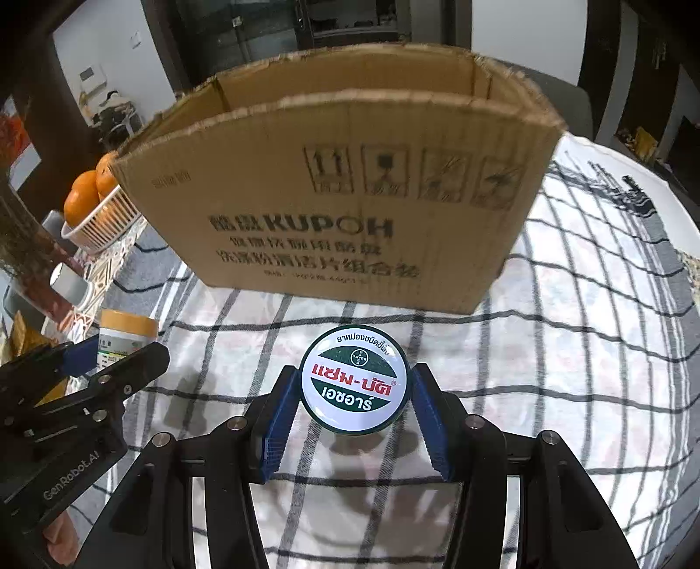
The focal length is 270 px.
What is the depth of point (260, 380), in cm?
17.9
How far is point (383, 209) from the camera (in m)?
0.108
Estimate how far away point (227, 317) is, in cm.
20.5
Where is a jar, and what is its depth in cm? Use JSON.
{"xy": [125, 337], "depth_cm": 10.1}
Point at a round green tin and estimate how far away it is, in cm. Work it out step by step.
Position in the image: (355, 384)
Edge pixels: (300, 380), (413, 380)
Size in the image = 413 - 300 = 113 px
Real size ~ 4.7 cm
Distance = focal length * real size / size in the image = 270 * 4.7 / 113 = 11.2 cm
